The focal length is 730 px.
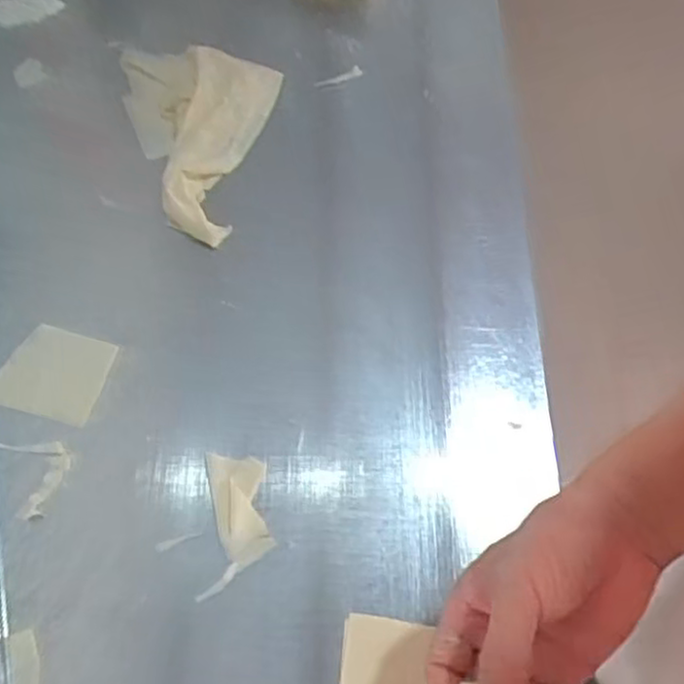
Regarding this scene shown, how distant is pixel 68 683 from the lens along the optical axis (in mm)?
518

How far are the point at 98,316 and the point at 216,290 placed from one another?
10.4cm

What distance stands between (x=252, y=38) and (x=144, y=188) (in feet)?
0.749

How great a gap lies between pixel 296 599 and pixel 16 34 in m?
0.632

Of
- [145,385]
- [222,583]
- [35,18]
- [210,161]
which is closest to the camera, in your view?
[222,583]

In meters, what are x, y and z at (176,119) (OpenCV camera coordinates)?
(-0.161, -0.217, 0.712)

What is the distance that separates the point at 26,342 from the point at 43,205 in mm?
145

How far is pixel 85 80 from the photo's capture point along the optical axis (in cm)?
74.5

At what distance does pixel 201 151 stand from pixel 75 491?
33.2 cm

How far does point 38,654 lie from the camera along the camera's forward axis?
52.5 centimetres

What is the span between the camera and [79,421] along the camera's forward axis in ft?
1.962

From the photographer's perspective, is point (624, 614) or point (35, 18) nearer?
point (624, 614)

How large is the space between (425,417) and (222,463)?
171 millimetres

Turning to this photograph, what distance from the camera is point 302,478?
582 millimetres

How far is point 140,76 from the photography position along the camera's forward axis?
74.2cm

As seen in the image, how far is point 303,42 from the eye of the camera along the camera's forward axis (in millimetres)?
765

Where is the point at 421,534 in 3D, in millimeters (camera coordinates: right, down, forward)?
(61, 150, 568)

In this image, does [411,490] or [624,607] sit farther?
[411,490]

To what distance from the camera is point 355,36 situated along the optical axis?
30.00 inches

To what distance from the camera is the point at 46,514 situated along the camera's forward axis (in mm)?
563

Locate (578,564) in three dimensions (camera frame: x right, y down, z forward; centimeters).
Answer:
(12.3, 11.5, 37.9)

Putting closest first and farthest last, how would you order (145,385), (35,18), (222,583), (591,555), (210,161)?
(591,555)
(222,583)
(145,385)
(210,161)
(35,18)

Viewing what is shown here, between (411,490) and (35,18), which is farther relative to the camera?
(35,18)
